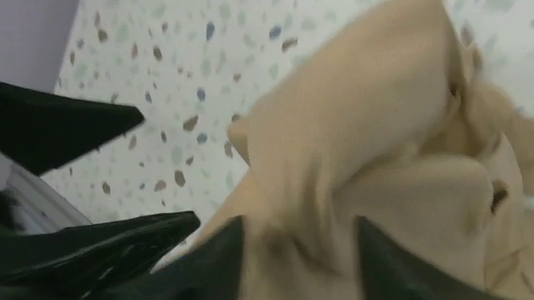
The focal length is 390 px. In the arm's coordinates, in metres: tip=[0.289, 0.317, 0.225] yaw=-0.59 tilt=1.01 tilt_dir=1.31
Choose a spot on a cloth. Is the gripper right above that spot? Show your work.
Cloth: pixel (342, 154)
Going straight down, the gripper lands at: (347, 220)
Gap right in the image ≈ 0.001 m
Gap up in the image ≈ 0.032 m
Image right, in the arm's axes = (cos(yaw), sin(yaw)) = (cos(-0.59), sin(-0.59)) = (0.831, -0.556)
Image up, in the arm's axes = (-sin(yaw), cos(yaw)) = (0.556, 0.831)
Move = gap right * image right + gap up * image up = 0.001 * (0.831, -0.556) + 0.032 * (0.556, 0.831) = (0.019, 0.026) m
New position = tip + move = (0.289, 0.317) + (0.019, 0.026) = (0.308, 0.343) m
Length of the move = sqrt(0.019^2 + 0.026^2) = 0.032 m
Lined up (within 0.02 m)? 0.032 >= 0.02, so no
